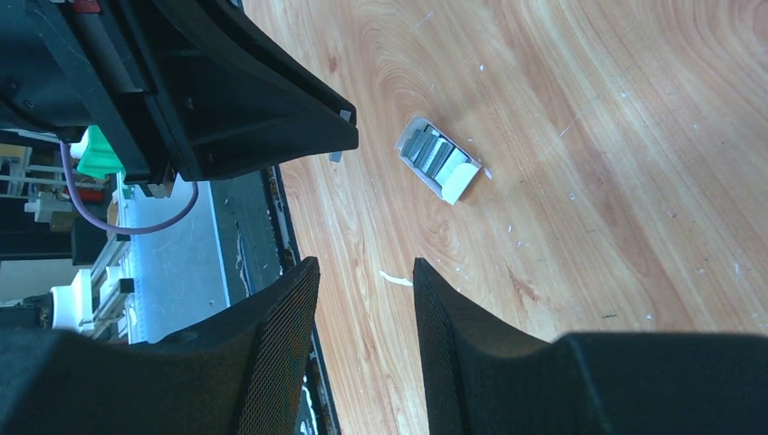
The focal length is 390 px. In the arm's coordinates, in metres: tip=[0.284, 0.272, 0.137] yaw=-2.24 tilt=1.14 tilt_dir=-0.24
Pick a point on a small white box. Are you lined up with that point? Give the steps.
Small white box: pixel (456, 172)
Going straight down, the gripper lands at: (504, 263)
Offset right in the picture ≈ -0.020 m
Offset up in the picture ≈ 0.056 m
Picture right, in the arm's axes = (cos(yaw), sin(yaw)) = (cos(-2.24), sin(-2.24)) = (-0.620, -0.784)
Picture up, in the arm's axes = (-sin(yaw), cos(yaw)) = (0.784, -0.620)
Move = offset right · picture right + offset up · picture up = -0.020 · (-0.620, -0.784) + 0.056 · (0.784, -0.620) = (0.056, -0.019) m
Target = tip + move = (0.284, 0.272) + (0.056, -0.019) = (0.340, 0.253) m
Distance to move = √(0.056² + (-0.019)²) = 0.059 m
Lined up (within 0.02 m)? 0.059 ≥ 0.02, so no
